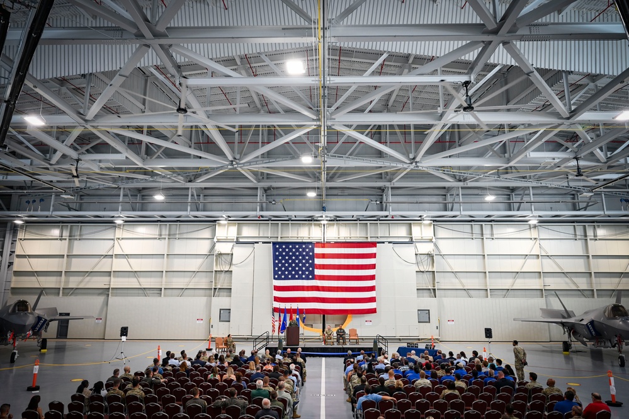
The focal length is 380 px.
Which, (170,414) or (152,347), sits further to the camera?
(152,347)

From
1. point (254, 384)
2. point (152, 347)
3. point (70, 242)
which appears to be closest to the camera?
point (254, 384)

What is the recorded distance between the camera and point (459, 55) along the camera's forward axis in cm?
882

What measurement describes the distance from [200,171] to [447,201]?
46.1 feet

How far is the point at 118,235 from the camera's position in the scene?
2658 cm

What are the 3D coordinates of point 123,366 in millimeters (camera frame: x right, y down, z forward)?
(-7967, 6547, 15984)

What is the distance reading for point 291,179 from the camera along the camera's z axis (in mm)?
23469

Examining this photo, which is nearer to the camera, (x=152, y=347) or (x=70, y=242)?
(x=152, y=347)

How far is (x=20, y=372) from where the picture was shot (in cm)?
1475

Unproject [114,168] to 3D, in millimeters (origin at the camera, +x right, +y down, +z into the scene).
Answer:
(-11578, -2374, 22203)

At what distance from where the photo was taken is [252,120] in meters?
12.7

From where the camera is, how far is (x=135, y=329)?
25188mm

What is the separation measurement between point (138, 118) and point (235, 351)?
45.5 feet

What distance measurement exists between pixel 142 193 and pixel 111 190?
6.59 ft

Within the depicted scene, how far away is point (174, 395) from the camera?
8.79m

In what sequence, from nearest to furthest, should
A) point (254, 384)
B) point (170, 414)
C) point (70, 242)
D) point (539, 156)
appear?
point (170, 414), point (254, 384), point (539, 156), point (70, 242)

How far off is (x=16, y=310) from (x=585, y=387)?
2441cm

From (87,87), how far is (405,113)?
9.94 m

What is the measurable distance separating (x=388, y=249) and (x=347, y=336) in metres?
6.09

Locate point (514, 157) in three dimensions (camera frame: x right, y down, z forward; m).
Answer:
(8.19, -2.14, 15.65)

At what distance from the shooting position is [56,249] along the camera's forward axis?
2661 cm

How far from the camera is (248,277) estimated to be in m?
25.1

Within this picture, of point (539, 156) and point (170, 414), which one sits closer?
point (170, 414)
